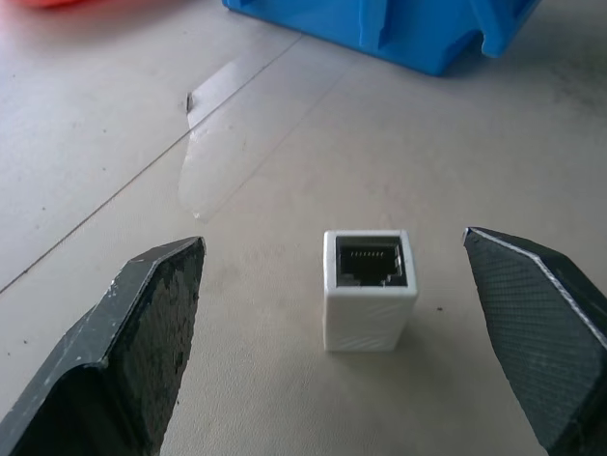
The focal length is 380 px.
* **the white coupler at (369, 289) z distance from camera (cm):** 8.3
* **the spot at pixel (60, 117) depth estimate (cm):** 17.7
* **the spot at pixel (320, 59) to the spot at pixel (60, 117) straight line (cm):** 13.0
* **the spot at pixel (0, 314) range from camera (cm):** 12.0
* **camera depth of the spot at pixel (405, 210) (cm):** 13.8
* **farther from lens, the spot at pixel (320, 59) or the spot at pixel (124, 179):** spot at pixel (320, 59)
